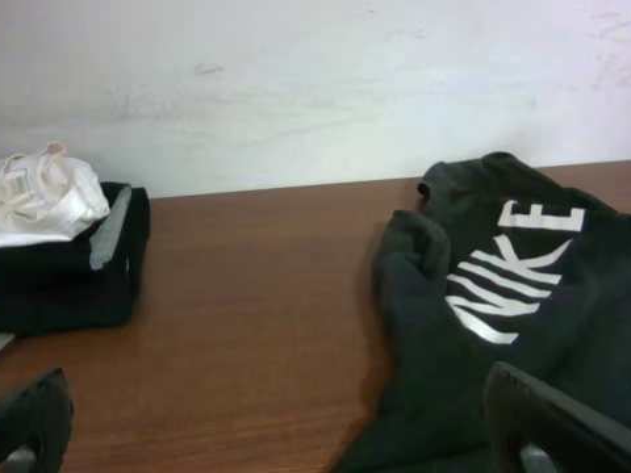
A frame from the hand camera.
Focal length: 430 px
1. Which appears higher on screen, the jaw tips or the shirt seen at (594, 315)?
The shirt seen at (594, 315).
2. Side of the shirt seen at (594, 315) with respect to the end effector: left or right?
right
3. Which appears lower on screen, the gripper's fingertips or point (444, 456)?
Point (444, 456).
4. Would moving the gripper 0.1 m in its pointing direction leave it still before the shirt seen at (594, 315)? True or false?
True.
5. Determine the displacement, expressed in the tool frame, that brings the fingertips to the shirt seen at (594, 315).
0.263 m to the right, then 0.142 m down, then 0.218 m forward.
